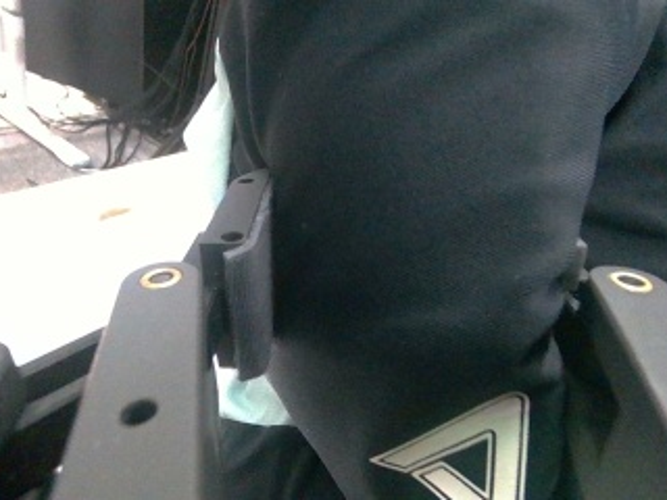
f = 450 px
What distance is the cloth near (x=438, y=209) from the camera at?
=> 0.077 m
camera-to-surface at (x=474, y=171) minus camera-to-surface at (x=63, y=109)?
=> -1.896 m
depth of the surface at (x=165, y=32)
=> 1.791 m
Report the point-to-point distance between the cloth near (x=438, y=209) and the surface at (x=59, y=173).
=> 1.839 m
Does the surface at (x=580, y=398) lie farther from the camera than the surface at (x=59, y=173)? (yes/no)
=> No
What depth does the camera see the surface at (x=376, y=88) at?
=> 0.077 m
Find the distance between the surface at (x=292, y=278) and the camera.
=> 0.095 m
